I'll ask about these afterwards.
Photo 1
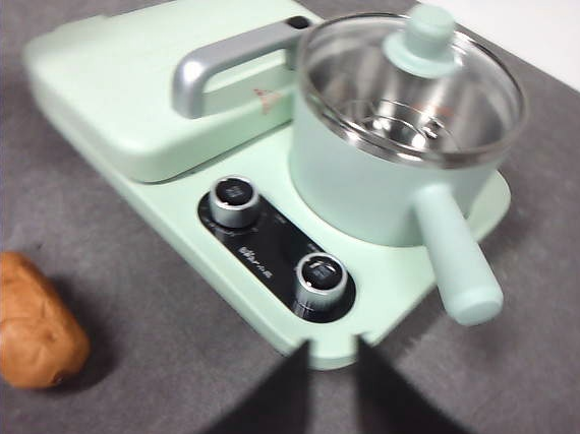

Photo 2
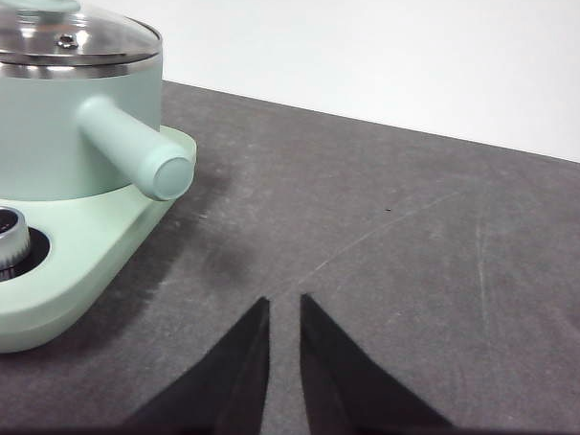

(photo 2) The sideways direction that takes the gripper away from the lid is right.
